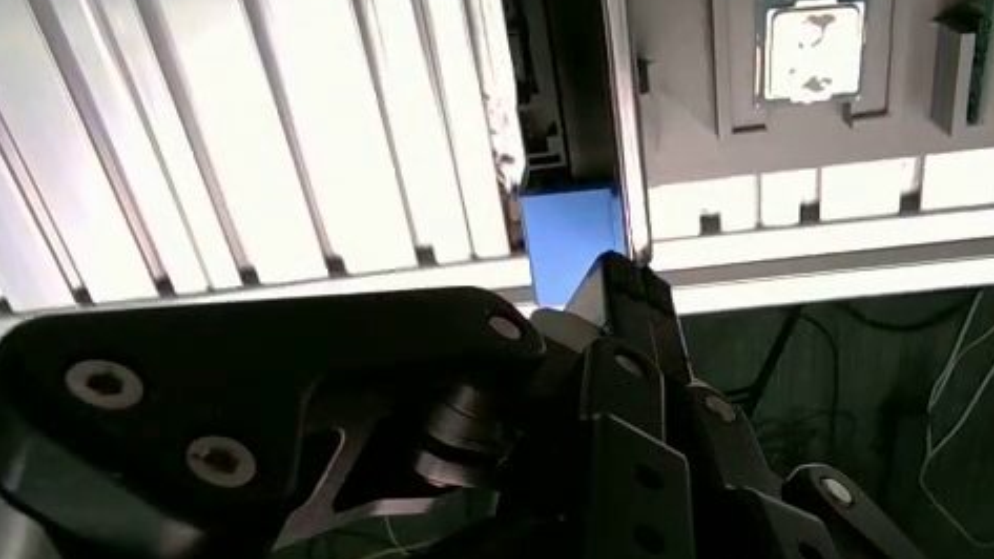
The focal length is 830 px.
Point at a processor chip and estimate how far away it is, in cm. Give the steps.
Location: (812, 34)
Opposite edges: (761, 47), (862, 47)
Size in pixels = 862 − 761 = 101 px
Actual size ≈ 3.5 cm
Distance from the camera = focal length × actual size / size in pixels = 830 × 3.5 / 101 = 28.8 cm
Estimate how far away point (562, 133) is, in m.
0.17
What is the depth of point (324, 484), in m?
0.10
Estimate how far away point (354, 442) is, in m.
0.10
